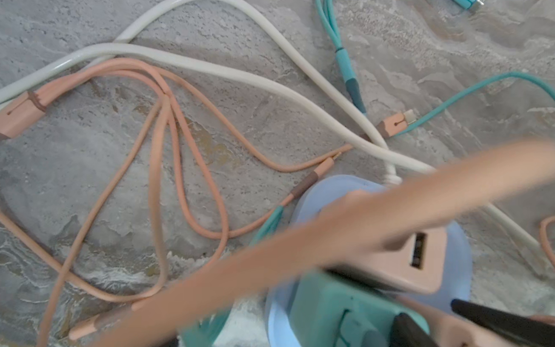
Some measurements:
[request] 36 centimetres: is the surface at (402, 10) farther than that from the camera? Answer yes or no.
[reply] No
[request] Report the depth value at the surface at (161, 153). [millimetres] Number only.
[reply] 173
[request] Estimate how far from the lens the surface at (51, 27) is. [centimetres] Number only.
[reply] 18.0
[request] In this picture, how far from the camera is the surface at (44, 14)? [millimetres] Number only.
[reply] 181
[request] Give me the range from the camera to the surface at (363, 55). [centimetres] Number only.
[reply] 19.8
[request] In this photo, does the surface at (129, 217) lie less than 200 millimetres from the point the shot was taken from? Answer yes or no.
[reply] Yes
